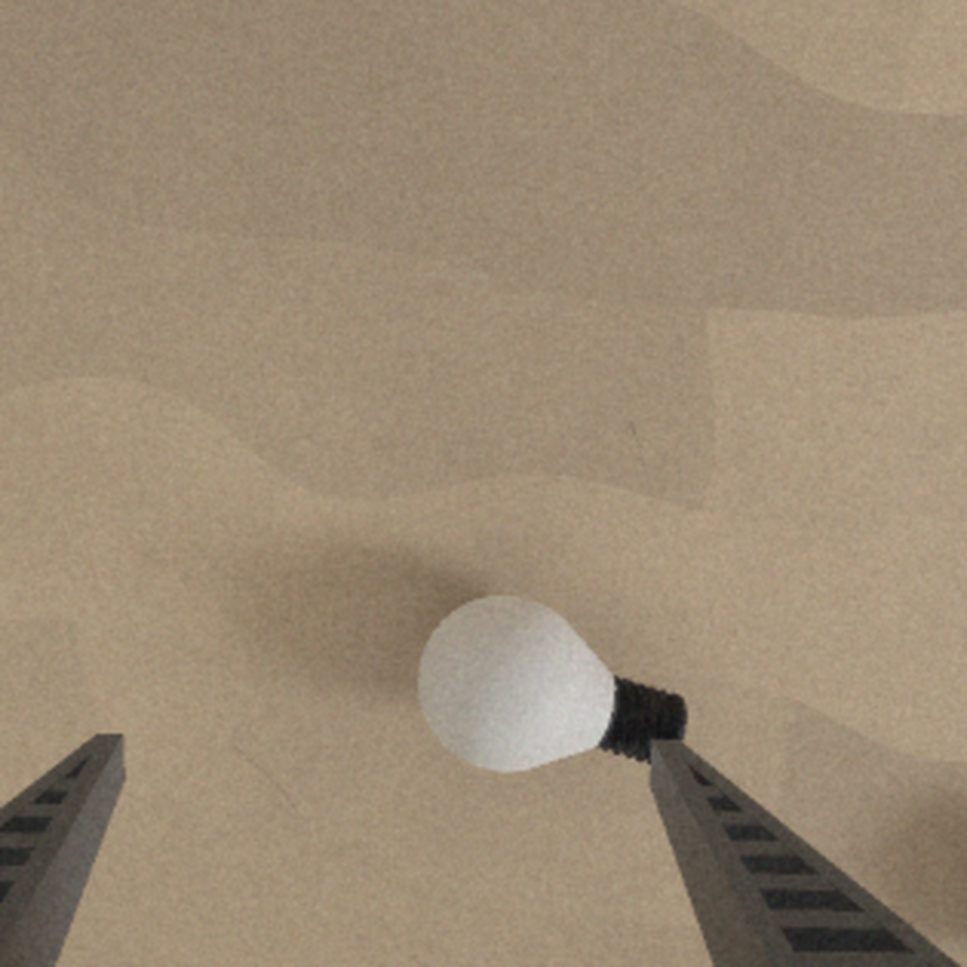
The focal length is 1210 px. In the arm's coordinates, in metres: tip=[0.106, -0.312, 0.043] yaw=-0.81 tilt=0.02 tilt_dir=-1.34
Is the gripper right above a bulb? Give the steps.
Bulb: at (532, 692)
Going straight down, the gripper lands at: (384, 624)
Offset right in the image ~ 0.021 m
Offset up in the image ~ 0.001 m
Image right, in the arm's axes = (cos(yaw), sin(yaw)) = (cos(-0.81), sin(-0.81)) = (0.689, -0.724)
Image up, in the arm's axes = (-sin(yaw), cos(yaw)) = (0.724, 0.689)
Move = offset right * image right + offset up * image up = 0.021 * (0.689, -0.724) + 0.001 * (0.724, 0.689) = (0.015, -0.015) m
Goal = tip + move = (0.106, -0.312) + (0.015, -0.015) = (0.121, -0.327) m
Length of the move = sqrt(0.015**2 + (-0.015)**2) = 0.021 m
Lined up (within 0.02 m)? 0.021 >= 0.02, so no
